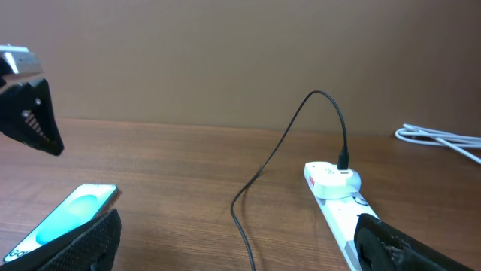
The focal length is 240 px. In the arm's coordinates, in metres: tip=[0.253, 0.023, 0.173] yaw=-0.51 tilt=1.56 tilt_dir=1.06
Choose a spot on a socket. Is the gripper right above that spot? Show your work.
Socket: at (340, 197)
Going straight down, the gripper lands: below the picture
Gap right in the picture ≈ 0.148 m
Gap up in the picture ≈ 0.209 m
Picture right, in the arm's axes = (cos(yaw), sin(yaw)) = (cos(-0.51), sin(-0.51)) = (0.873, -0.488)
Picture up, in the arm's axes = (-sin(yaw), cos(yaw)) = (0.488, 0.873)
Move = gap right × picture right + gap up × picture up = 0.148 × (0.873, -0.488) + 0.209 × (0.488, 0.873) = (0.231, 0.110) m
New position = tip + move = (0.253, 0.023) + (0.231, 0.110) = (0.484, 0.133) m
Length of the move = √(0.231² + 0.110²) = 0.256 m
Lined up (within 0.02 m)? 0.256 ≥ 0.02, so no
